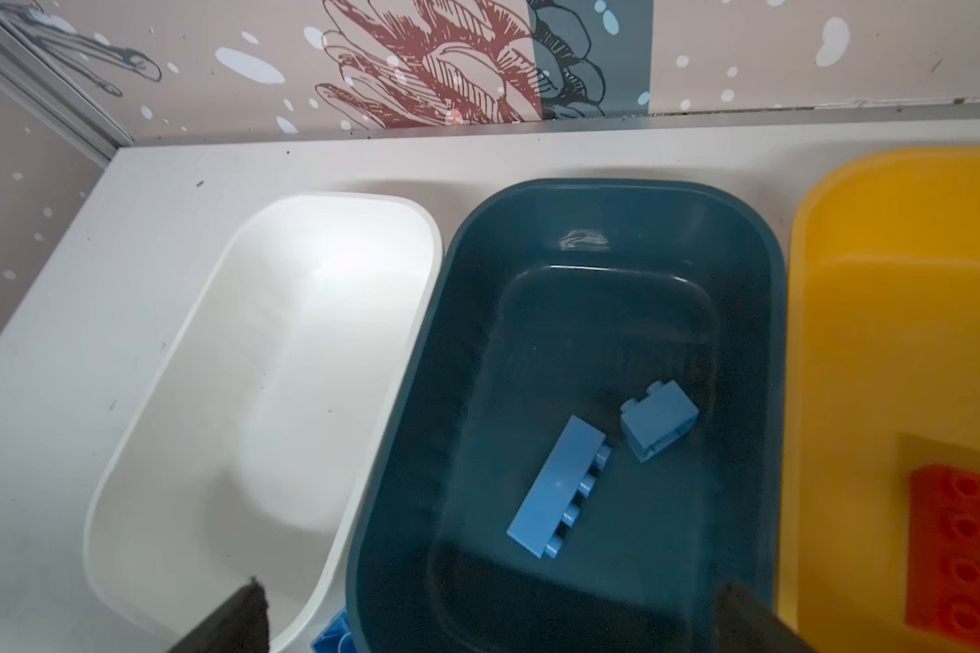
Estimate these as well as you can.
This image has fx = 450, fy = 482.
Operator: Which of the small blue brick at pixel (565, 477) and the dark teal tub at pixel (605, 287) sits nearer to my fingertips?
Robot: small blue brick
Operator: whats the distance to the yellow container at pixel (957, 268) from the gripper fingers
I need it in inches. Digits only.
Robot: 11.6
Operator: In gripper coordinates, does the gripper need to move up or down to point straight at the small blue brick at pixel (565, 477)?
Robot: down
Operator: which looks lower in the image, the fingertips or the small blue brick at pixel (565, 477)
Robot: the fingertips
